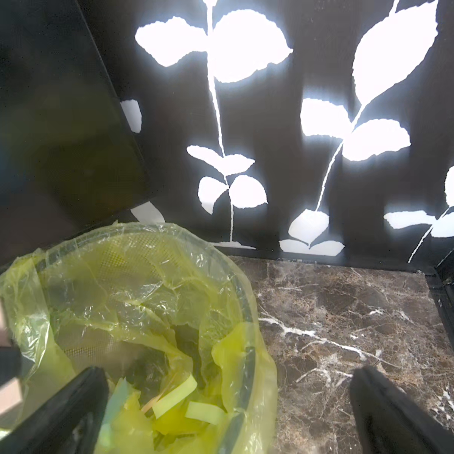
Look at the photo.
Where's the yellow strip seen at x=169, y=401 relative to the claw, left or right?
Left
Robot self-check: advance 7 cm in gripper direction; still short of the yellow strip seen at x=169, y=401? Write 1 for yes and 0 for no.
1
